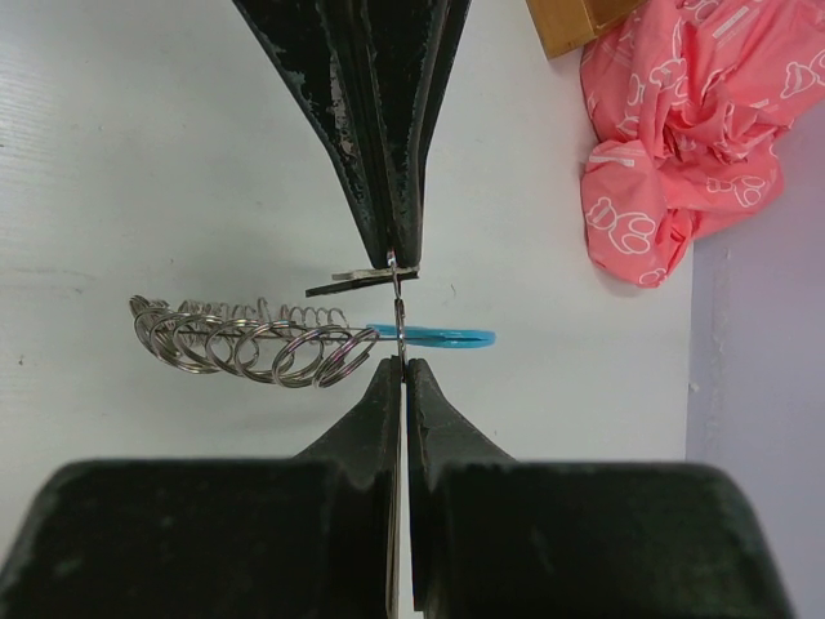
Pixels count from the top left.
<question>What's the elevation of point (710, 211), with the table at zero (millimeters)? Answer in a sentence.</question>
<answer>Its height is 50 mm.</answer>
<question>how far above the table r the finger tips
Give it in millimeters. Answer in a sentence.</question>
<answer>The drop is 170 mm.</answer>
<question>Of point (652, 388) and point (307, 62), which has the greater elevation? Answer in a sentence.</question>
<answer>Point (307, 62) is higher.</answer>
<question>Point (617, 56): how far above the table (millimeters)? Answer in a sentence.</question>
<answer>It's 43 mm up.</answer>
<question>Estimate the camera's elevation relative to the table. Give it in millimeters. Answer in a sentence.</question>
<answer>It's 291 mm up.</answer>
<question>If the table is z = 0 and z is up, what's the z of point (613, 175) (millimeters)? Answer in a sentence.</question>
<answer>Its height is 38 mm.</answer>
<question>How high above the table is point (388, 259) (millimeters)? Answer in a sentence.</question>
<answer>It's 182 mm up.</answer>
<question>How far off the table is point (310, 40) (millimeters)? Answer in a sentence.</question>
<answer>Its height is 211 mm.</answer>
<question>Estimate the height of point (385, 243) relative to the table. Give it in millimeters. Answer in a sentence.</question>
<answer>Its height is 186 mm.</answer>
